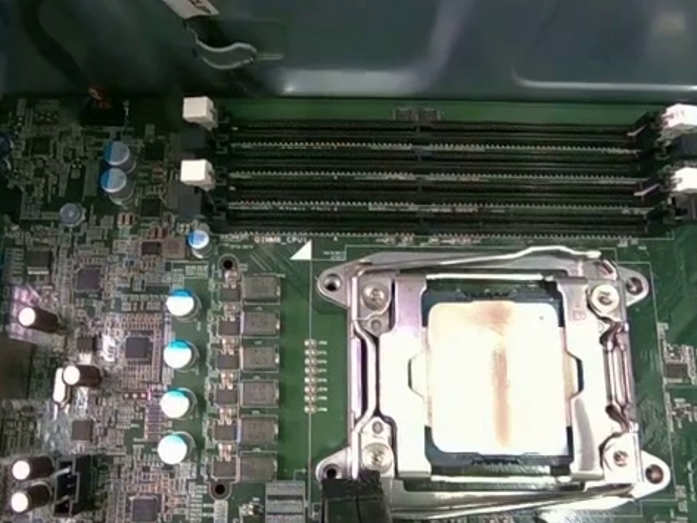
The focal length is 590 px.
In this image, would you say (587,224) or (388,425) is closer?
(388,425)

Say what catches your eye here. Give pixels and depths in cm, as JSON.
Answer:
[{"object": "silver-grey square cpu", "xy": [498, 388], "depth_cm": 16.8}]

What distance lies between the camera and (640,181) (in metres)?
0.191

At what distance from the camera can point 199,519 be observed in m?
0.161

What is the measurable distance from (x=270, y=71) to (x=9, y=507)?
0.493 feet

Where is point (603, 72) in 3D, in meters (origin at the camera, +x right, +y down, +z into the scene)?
(0.080, -0.059, 0.188)

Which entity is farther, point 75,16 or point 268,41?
point 268,41

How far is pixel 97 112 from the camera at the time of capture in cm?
18.7

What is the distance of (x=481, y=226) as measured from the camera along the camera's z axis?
0.608ft

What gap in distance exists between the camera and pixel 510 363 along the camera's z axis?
0.558 ft

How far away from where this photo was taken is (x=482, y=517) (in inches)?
6.51

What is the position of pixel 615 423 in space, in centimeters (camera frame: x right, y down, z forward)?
(7.7, 4.7, 17.2)

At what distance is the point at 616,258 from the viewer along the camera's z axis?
0.618 ft

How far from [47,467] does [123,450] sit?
0.020 meters

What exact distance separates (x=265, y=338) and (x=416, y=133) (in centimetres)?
8.0

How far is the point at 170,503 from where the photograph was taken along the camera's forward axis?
0.530 feet

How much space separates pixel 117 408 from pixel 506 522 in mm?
116
